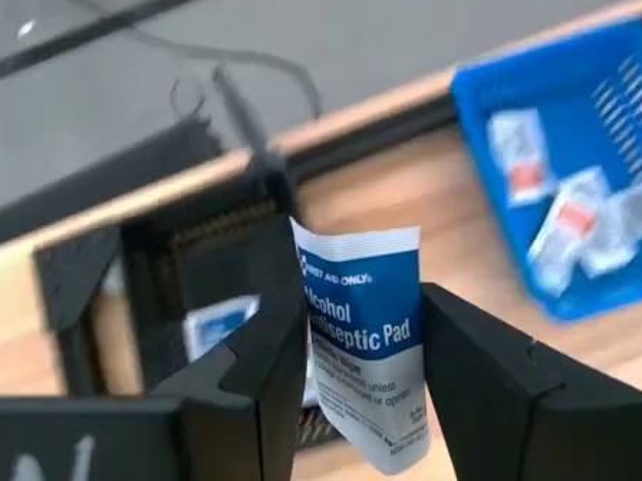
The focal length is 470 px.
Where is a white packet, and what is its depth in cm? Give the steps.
Pixel: (514, 128)
Edges: (509, 110), (532, 201)
Size in pixels = √((532 − 509)² + (201 − 110)²) = 94 px
True size ≈ 6.3 cm
Distance = focal length × true size ÷ size in pixels = 470 × 6.3 ÷ 94 = 31.5 cm
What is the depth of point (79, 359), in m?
0.291
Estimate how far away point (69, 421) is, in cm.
3.3
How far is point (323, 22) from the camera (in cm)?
133.2
